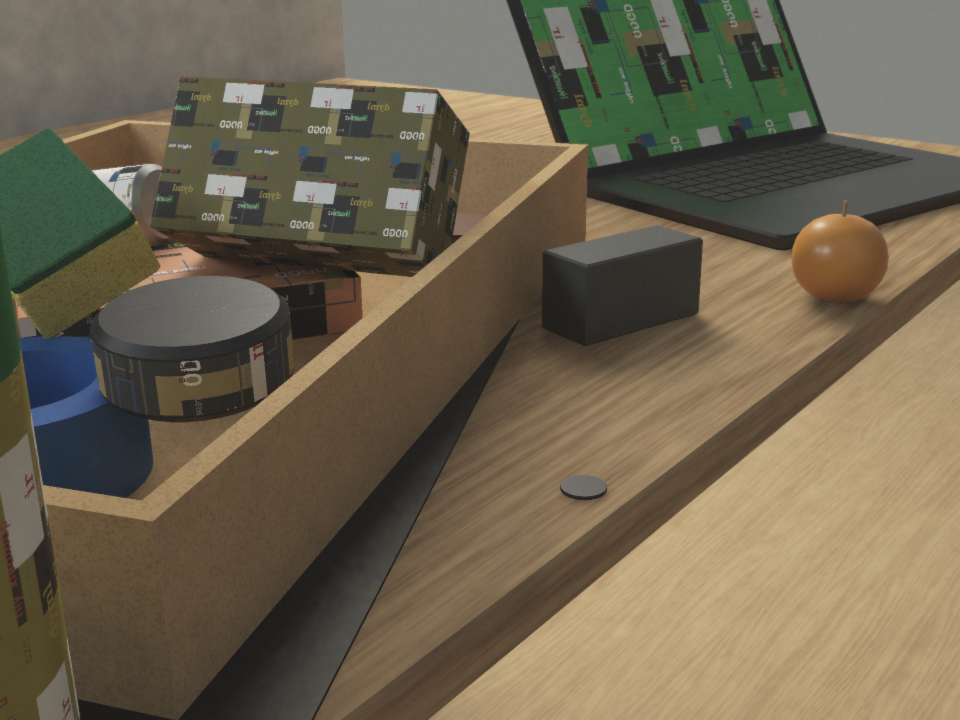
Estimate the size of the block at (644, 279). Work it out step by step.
Actual size ≈ 10.5 cm
Edge pixels: (542, 303), (700, 267)
Apparent size = √((700 − 542)² + (303 − 267)²) = 162 px
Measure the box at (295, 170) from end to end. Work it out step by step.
Actual size ≈ 17.5 cm
Edge pixels: (164, 158), (460, 186)
Apparent size = √((460 − 164)² + (186 − 158)²) = 297 px
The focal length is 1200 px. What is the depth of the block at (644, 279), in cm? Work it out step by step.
Distance from the camera = focal length × actual size / apparent size = 1200 × 10.5 / 162 = 77.8 cm
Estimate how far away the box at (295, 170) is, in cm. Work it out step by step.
Distance from the camera = focal length × actual size / apparent size = 1200 × 17.5 / 297 = 70.7 cm
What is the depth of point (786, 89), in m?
1.25
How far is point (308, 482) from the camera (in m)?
0.48
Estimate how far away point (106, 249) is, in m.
0.58
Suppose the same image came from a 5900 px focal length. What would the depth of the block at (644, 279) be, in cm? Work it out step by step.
Distance from the camera = focal length × actual size / apparent size = 5900 × 10.5 / 162 = 382.4 cm
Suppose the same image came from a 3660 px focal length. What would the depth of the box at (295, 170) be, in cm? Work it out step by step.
Distance from the camera = focal length × actual size / apparent size = 3660 × 17.5 / 297 = 215.7 cm
